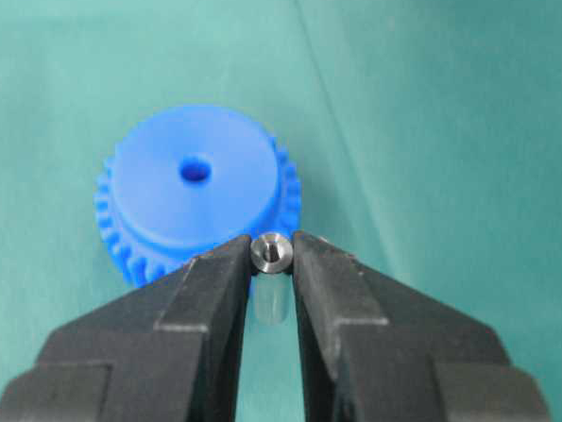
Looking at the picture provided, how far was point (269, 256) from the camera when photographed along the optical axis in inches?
6.26

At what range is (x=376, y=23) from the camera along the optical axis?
34.0 centimetres

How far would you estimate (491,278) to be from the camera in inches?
10.62

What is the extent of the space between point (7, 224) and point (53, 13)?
12.9cm

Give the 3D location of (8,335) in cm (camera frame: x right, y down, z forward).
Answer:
(-11.3, 5.2, 25.1)

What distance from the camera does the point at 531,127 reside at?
0.311 m

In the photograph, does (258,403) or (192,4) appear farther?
(192,4)

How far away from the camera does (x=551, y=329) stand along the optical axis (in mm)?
260

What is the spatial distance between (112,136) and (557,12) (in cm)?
25.5

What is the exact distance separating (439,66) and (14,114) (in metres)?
0.219

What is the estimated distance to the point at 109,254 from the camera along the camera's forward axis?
26.9 centimetres

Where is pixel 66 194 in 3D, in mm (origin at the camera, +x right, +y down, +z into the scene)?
(-99, -7, 283)

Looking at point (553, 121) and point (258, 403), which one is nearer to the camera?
point (258, 403)

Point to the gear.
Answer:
[194,188]

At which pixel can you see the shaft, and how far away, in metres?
[272,253], 0.159 metres

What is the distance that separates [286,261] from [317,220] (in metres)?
0.125

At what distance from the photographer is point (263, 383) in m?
0.247

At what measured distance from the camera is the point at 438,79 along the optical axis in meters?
0.323
